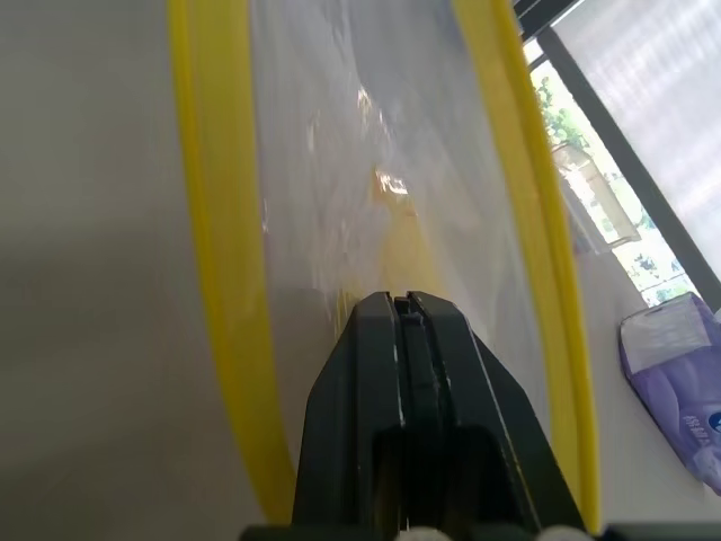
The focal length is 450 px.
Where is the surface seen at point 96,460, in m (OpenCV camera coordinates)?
(-0.044, 0.032, 0.074)

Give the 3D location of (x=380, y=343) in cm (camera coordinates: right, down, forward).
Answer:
(0.4, 1.1, 6.8)

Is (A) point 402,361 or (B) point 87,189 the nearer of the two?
(A) point 402,361

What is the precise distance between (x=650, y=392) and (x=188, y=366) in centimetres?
35.0

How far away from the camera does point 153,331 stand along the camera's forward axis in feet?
0.292

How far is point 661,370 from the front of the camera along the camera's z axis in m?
0.316

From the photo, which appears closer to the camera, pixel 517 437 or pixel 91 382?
pixel 517 437

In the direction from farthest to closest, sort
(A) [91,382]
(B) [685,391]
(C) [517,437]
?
(B) [685,391], (A) [91,382], (C) [517,437]

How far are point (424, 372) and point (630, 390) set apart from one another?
13.20 inches

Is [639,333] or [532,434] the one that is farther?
[639,333]

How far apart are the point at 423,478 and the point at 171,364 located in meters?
0.054

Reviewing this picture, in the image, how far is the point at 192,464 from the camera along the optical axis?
0.264 feet

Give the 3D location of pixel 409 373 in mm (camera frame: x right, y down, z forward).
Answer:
(8, 15, 66)

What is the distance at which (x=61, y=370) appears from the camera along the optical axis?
0.251 feet

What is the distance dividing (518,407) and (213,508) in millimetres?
56

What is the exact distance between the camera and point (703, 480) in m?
0.330

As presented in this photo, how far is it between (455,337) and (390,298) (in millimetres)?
19

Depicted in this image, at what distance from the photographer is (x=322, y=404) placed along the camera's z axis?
63 millimetres

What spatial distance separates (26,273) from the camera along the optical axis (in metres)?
0.080

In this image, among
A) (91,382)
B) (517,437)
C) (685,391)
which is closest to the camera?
(517,437)

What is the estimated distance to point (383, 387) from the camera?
0.205ft

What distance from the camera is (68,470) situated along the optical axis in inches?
2.77
